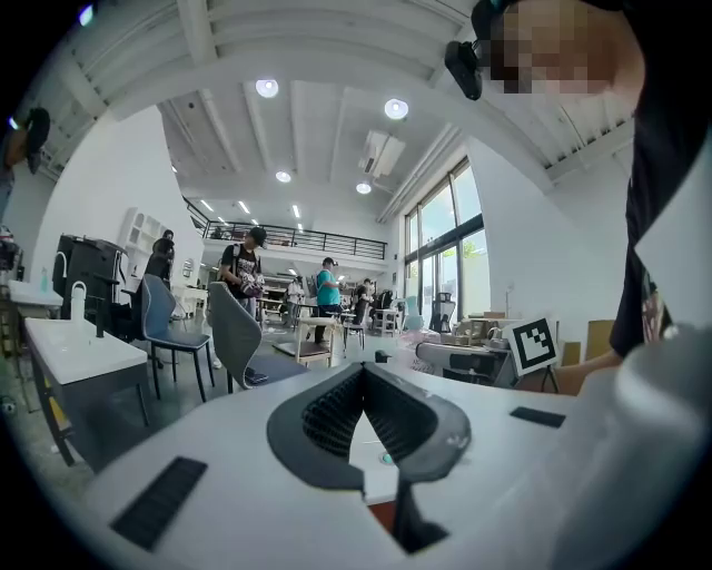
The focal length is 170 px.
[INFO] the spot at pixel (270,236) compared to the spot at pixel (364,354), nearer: spot at pixel (364,354)
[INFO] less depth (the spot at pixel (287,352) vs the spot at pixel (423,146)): spot at pixel (287,352)
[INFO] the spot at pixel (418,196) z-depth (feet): 15.6
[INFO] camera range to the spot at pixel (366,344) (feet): 11.1
